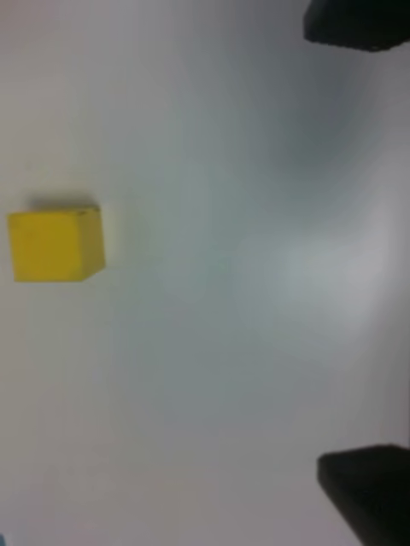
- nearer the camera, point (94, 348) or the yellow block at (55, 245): The yellow block at (55, 245)
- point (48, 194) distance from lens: 328 millimeters
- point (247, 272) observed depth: 311 millimeters
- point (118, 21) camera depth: 301 millimeters
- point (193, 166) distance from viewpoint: 307 millimeters
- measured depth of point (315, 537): 330 millimeters
